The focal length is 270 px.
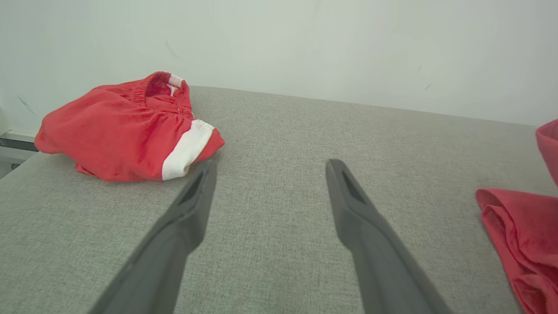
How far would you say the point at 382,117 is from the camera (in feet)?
1.31

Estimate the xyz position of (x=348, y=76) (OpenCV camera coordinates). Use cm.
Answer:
(15.3, -17.6, 58.9)

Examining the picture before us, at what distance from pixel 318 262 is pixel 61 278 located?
0.18 meters

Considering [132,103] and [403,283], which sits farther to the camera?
[132,103]

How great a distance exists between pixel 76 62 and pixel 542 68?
1.04 metres

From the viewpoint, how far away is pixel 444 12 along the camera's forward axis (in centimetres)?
51.2

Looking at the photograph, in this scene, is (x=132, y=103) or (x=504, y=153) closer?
(x=132, y=103)

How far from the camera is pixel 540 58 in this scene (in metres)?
0.54

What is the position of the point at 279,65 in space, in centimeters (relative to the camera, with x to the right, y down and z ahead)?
(0.3, -20.2, 58.9)

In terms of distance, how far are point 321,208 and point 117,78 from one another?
2.085 feet

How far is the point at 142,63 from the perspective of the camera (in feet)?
2.01

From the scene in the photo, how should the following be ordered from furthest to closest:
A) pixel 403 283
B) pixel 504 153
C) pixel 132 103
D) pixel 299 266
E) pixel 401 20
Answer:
pixel 401 20, pixel 504 153, pixel 132 103, pixel 299 266, pixel 403 283

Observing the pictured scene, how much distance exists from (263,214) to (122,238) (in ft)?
0.36

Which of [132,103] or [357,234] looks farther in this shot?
[132,103]

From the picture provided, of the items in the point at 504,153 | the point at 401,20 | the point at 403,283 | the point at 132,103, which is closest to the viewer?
the point at 403,283

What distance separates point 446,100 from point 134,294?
69.2cm

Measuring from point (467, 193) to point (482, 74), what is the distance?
44.0cm

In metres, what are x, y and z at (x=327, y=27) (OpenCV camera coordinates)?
(0.098, -0.263, 0.543)

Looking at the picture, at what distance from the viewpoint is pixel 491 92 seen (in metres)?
0.58

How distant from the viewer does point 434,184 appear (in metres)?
0.27

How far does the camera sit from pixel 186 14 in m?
0.55

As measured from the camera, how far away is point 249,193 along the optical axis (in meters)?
0.24

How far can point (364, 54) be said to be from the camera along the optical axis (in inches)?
22.18
